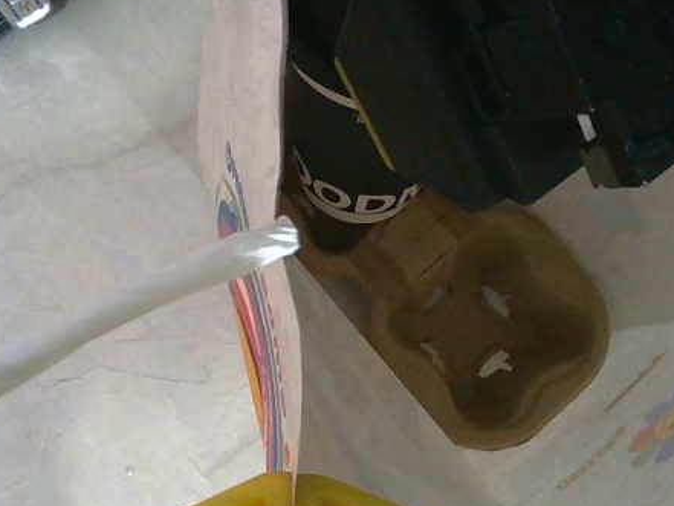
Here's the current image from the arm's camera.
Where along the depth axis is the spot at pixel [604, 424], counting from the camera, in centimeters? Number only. 34
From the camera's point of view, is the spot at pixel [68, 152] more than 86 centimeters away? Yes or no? no
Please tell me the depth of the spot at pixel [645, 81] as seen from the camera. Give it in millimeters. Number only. 110
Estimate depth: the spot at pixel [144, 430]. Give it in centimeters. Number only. 32
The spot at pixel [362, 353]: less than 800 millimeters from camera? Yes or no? yes
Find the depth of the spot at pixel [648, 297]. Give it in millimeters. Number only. 356
